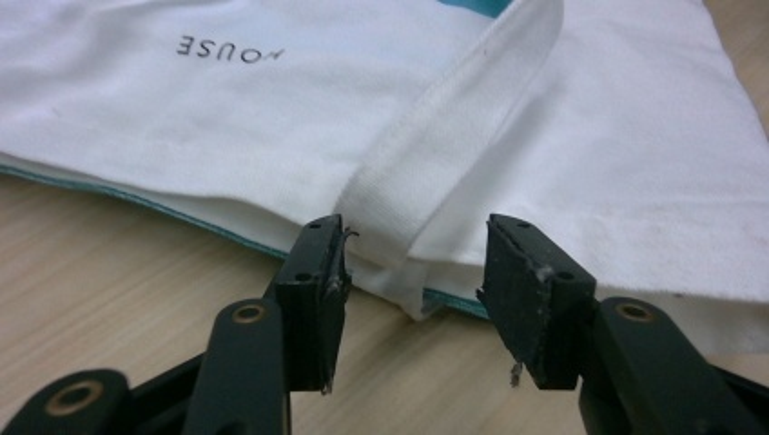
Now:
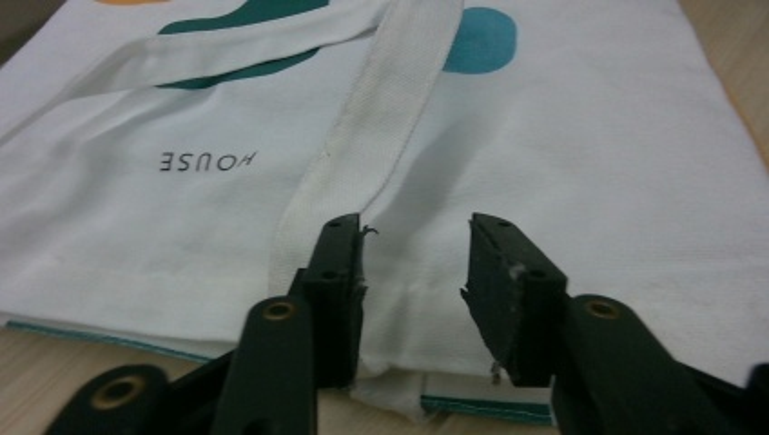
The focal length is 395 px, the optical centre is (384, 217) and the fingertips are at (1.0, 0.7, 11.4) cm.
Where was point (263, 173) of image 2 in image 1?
[289, 69]
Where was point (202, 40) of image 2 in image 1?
out of view
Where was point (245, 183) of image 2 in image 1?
[269, 76]
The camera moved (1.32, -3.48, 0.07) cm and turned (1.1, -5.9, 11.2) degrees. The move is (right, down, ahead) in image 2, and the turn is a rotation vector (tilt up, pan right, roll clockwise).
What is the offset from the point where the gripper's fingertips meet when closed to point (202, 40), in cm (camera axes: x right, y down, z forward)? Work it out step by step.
Match in image 1: out of view, so can't triangulate
Estimated depth ~ 26.5 cm
Right of the camera ~ -12.4 cm
Down from the camera ~ -12.0 cm
Offset = (right, down, depth) - fingertips = (-12.4, -12.0, 26.5) - (1.0, 0.7, 11.4) = (-13.4, -12.7, 15.1) cm
If I closed now, would that point be between the fingertips? no
